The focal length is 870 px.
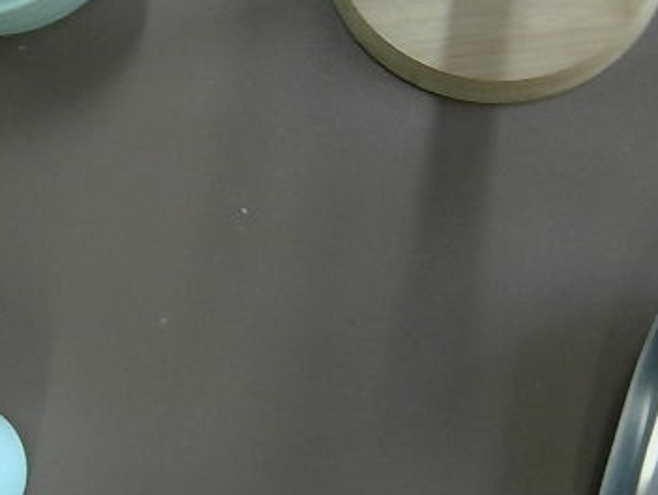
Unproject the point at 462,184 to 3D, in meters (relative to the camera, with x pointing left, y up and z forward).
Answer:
(-0.055, 0.026, 0.364)

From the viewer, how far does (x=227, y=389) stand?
349 mm

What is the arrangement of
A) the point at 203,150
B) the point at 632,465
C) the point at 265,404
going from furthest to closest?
the point at 203,150 → the point at 265,404 → the point at 632,465

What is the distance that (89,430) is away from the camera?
34.7cm

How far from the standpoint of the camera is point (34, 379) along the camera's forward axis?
35.2 centimetres

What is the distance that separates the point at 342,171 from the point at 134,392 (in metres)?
0.13

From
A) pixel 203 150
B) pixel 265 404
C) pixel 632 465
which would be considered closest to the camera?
pixel 632 465

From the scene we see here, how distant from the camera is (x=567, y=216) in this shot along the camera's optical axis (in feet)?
1.18

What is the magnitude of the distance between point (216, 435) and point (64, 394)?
0.213ft

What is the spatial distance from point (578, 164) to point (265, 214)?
5.20 inches

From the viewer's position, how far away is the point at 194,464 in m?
0.34

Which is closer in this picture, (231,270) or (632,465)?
(632,465)

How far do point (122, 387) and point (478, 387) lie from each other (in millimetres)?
144

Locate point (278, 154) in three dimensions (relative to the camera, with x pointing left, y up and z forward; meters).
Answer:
(0.022, 0.039, 0.370)

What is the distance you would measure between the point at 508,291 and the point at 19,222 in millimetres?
207

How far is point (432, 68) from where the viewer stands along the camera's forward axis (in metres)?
0.36

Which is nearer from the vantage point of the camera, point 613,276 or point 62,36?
point 613,276

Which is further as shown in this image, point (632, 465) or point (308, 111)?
point (308, 111)

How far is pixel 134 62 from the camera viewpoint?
38.1cm

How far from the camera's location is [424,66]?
365mm

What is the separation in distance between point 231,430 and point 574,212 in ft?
0.55

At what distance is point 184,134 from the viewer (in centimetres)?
37.3

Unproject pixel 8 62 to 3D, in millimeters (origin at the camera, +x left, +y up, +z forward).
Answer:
(141, 81, 383)
